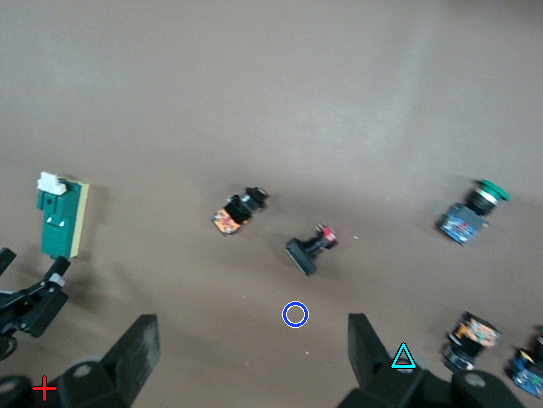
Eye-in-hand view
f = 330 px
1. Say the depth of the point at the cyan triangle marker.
45 centimeters
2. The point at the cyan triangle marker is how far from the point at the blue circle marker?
16 centimeters
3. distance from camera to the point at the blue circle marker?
47 centimeters
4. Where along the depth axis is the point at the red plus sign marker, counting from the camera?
11 centimeters
